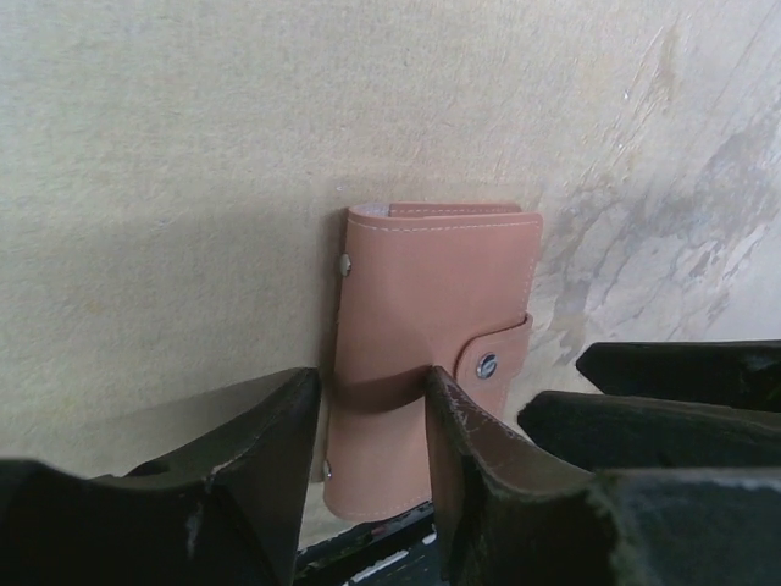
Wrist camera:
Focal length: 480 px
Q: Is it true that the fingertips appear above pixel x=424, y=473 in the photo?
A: yes
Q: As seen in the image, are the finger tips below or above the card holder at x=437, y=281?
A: below
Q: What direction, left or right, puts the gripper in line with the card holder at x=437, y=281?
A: right
